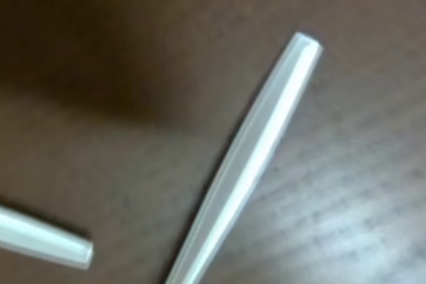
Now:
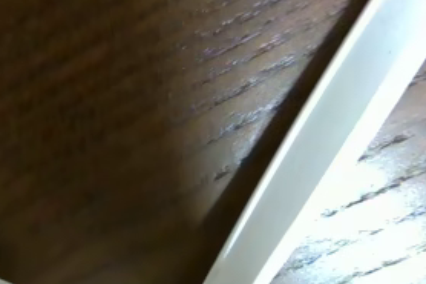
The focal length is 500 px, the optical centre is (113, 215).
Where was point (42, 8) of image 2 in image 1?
[108, 117]
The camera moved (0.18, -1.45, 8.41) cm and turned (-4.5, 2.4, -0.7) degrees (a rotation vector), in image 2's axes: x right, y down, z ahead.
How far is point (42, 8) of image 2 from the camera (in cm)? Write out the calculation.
In image 1: (108, 117)
Lens distortion: small
Without the rotation = (108, 117) rotated by (4.5, -2.4, 0.7) degrees = (88, 75)
Shift in y = 75 - 8 = 67 px
Pixels from centre = 75 - 215 = -140 px
Depth = (focal length * move down - pixels from centre * move ahead) / shift = (500 * (-1.45) - (-140) * 8.41) / 67 = (-725 - (-1177.4)) / 67 = 452.4 / 67 = 6.8 cm
